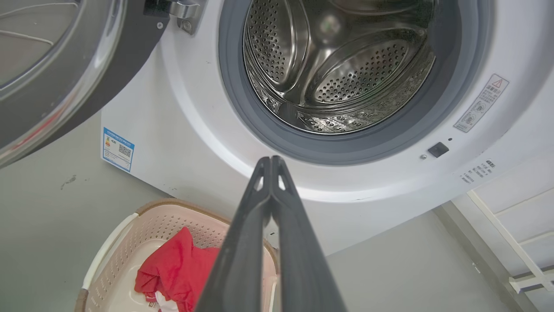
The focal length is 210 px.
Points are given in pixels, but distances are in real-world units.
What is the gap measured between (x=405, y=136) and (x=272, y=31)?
1.642 feet

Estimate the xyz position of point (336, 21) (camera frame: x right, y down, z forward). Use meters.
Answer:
(0.170, -0.357, 0.583)

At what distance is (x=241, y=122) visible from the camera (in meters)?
0.379

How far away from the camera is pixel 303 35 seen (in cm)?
61.4

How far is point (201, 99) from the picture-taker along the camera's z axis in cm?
36.2

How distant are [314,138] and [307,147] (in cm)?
4.4

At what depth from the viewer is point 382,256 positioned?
0.889m

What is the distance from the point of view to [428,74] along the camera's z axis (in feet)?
1.061

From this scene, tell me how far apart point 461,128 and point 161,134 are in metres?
0.500

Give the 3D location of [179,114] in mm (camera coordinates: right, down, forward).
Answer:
(-164, -62, 365)

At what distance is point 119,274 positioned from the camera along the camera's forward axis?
0.398 metres

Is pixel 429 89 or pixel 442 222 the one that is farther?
pixel 442 222

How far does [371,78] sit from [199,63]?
0.551 metres

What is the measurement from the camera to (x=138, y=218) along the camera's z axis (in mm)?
358

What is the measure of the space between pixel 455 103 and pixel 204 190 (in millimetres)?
483

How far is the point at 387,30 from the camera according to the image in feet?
1.900

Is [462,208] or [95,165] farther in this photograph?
[462,208]

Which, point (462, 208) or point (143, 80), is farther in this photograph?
point (462, 208)

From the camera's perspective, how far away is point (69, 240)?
1.303 ft

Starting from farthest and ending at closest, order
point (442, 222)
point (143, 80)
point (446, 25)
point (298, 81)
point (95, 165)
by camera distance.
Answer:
point (442, 222), point (298, 81), point (95, 165), point (143, 80), point (446, 25)

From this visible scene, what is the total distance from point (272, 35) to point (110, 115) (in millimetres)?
480

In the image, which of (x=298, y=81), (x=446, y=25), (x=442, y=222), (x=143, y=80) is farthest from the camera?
(x=442, y=222)

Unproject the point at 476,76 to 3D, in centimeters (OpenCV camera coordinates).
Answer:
(25.8, -9.5, 26.3)
